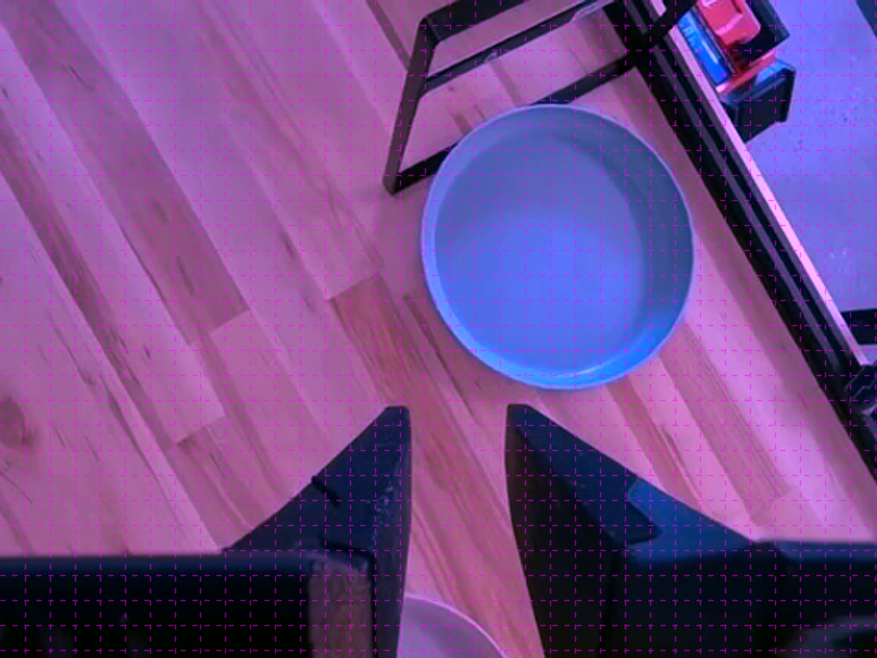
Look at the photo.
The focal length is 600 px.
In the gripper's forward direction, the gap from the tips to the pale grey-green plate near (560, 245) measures 0.301 meters.
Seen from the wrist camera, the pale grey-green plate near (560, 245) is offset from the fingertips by 0.093 meters to the right.
